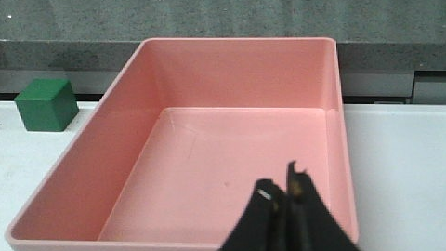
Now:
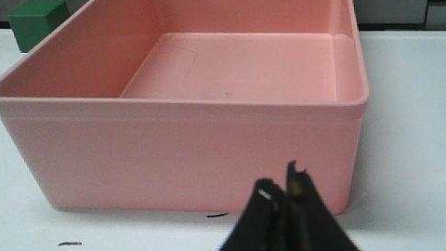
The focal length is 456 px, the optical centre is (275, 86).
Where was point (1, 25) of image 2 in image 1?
[6, 97]
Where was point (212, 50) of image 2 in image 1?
[210, 129]
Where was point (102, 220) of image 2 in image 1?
out of view
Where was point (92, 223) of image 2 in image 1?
out of view
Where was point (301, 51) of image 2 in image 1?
[295, 130]
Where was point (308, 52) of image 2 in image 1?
[301, 131]
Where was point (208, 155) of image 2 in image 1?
out of view
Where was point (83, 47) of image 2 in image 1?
[90, 154]
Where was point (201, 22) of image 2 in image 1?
[199, 98]
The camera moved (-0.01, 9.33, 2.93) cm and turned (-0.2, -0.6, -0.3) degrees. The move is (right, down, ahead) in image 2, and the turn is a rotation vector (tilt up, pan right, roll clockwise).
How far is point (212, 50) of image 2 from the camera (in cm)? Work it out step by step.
In image 1: (210, 129)
Lens distortion: small
Corrected for the turn = (210, 129) rotated by (0.2, 0.6, 0.3) degrees = (215, 127)
Shift in y = 127 − 50 = 77 px
Pixels from centre = 127 − 86 = 41 px
Depth = (focal length × move down − pixels from centre × move ahead) / shift = (456 × 9.33 − 41 × 2.93) / 77 = (4254.48 − 120.13) / 77 = 4134.35 / 77 = 53.7 cm
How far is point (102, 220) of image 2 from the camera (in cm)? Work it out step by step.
In image 1: out of view, so can't triangulate
Estimated depth ≈ 32.6 cm
